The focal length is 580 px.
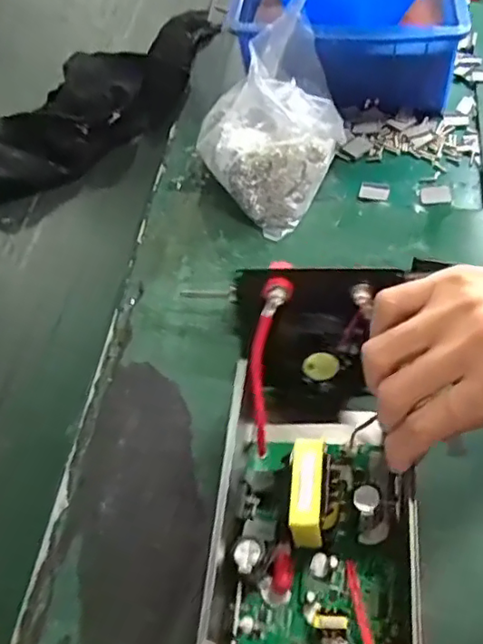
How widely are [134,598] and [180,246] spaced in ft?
0.82

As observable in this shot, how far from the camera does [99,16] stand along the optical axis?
0.69 m

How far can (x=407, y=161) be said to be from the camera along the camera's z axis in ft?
1.60

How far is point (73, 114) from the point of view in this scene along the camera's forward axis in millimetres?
533

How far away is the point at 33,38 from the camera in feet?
2.22

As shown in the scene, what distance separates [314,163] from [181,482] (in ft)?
0.85

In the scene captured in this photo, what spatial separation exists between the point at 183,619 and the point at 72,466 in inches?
4.66

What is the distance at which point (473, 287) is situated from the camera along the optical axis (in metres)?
0.25

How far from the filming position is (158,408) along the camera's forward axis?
39.1 cm

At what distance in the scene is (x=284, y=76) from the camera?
0.48 metres

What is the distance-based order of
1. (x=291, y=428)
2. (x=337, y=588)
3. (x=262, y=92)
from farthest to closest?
(x=262, y=92) → (x=291, y=428) → (x=337, y=588)

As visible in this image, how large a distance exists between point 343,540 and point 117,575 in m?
0.13

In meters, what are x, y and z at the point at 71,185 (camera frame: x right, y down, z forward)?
(-0.138, -0.116, 0.530)

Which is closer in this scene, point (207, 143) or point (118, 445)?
point (118, 445)

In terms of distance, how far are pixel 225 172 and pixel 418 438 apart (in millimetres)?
288

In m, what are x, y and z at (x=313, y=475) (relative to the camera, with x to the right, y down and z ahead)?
(0.039, 0.078, 0.287)

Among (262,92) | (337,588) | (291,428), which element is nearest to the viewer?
(337,588)

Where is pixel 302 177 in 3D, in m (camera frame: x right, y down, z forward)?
(0.052, -0.114, 0.455)

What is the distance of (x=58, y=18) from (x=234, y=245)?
398mm

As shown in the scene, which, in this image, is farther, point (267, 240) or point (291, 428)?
point (267, 240)

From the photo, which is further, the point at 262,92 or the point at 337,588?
the point at 262,92

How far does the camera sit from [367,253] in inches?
17.26

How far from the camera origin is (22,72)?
0.67 metres
